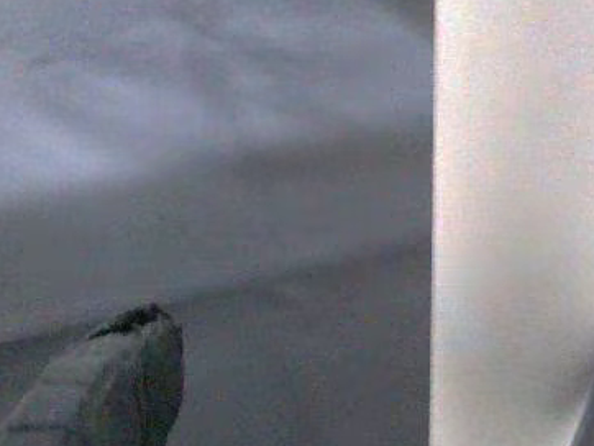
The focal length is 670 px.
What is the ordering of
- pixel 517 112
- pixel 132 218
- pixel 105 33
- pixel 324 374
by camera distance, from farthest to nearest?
pixel 105 33 → pixel 132 218 → pixel 324 374 → pixel 517 112

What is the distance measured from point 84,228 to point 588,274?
0.699ft

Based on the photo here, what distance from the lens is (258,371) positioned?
7.39 inches

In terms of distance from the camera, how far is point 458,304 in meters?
0.090

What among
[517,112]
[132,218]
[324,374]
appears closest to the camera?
[517,112]

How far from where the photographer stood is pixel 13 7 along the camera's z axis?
1.462 ft

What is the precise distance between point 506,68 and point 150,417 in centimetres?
6.1

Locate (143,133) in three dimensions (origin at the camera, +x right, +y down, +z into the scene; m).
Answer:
(-0.068, -0.040, 0.303)

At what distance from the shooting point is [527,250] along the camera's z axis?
0.077 m

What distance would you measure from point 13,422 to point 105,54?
0.329 metres

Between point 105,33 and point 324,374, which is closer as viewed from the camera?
point 324,374

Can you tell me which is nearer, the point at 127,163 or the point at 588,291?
the point at 588,291

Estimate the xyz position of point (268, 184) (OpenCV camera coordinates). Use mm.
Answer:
(-11, -15, 260)

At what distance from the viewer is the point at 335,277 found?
214mm

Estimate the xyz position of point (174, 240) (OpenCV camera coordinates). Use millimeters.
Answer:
(-44, 6, 243)

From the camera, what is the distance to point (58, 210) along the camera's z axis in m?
0.268

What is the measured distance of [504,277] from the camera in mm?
81

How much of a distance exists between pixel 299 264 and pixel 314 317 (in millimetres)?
25

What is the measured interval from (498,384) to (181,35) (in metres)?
0.325

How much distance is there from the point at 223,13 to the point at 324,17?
6.1 cm

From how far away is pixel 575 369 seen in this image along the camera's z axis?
8.7cm

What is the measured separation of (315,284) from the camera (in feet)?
0.701

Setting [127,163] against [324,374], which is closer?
[324,374]
